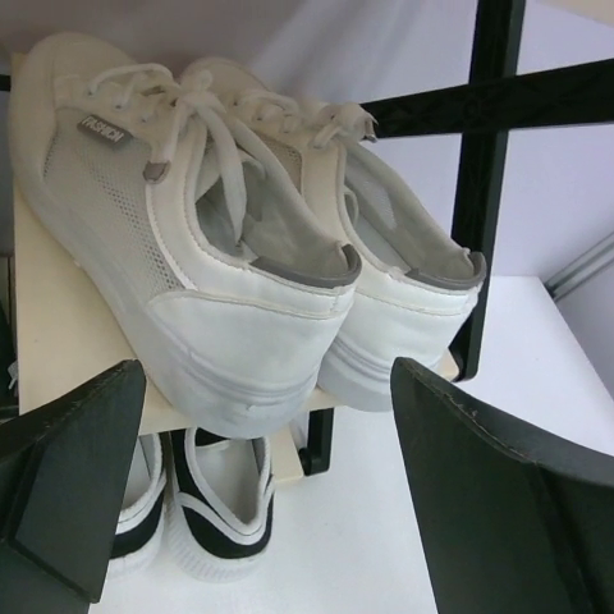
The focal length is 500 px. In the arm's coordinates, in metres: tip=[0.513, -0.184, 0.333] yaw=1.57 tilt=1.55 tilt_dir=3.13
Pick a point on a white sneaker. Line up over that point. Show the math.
White sneaker: at (225, 284)
Spot straight below the gripper: (141, 548)
Offset right in the picture ≈ -0.012 m (as if seen from straight overhead; perspective puts the point's pixel right of the landing spot)
Offset up in the picture ≈ 0.037 m
Picture right, in the arm's axes = (cos(yaw), sin(yaw)) = (cos(1.57), sin(1.57)) = (0.001, 1.000)
Picture up, in the arm's axes = (-sin(yaw), cos(yaw)) = (-1.000, 0.001)
Move = offset right · picture right + offset up · picture up = -0.012 · (0.001, 1.000) + 0.037 · (-1.000, 0.001) = (-0.037, -0.012) m
Target = tip + move = (0.513, -0.184) + (-0.037, -0.012) = (0.476, -0.196) m
Length of the move = √((-0.037)² + (-0.012)²) = 0.039 m
Lined up already (within 0.02 m)? 0.039 ≥ 0.02, so no
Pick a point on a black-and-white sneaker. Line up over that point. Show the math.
Black-and-white sneaker: at (141, 525)
Spot straight below the gripper: (141, 548)
Offset right in the picture ≈ -0.005 m
Offset up in the picture ≈ 0.009 m
Picture right, in the arm's axes = (cos(yaw), sin(yaw)) = (cos(1.57), sin(1.57)) = (0.001, 1.000)
Picture up, in the arm's axes = (-sin(yaw), cos(yaw)) = (-1.000, 0.001)
Move = offset right · picture right + offset up · picture up = -0.005 · (0.001, 1.000) + 0.009 · (-1.000, 0.001) = (-0.009, -0.005) m
Target = tip + move = (0.513, -0.184) + (-0.009, -0.005) = (0.504, -0.189) m
Length of the move = √((-0.009)² + (-0.005)²) = 0.010 m
Lined up already (within 0.02 m)? 0.010 < 0.02, so yes
